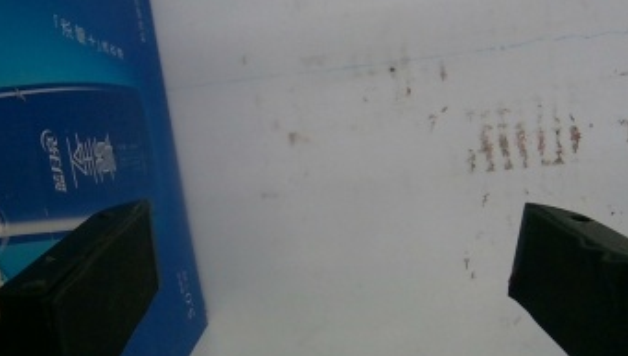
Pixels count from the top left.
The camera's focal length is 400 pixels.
Depth of the point at [39, 47] from the viewer? Report lengths in m. Return JSON. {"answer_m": 0.132}
The point at [560, 334] and the point at [586, 277]: distance? Report lengths in m. Return JSON. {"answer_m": 0.016}
Measure the straight-line distance from the point at [476, 8] to the point at [164, 152]. Report lengths in m. Return JSON. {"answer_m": 0.211}
Tell me how far into the scene the point at [560, 334] sits, measured from the camera. Report lengths in m. Return JSON. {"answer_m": 0.081}
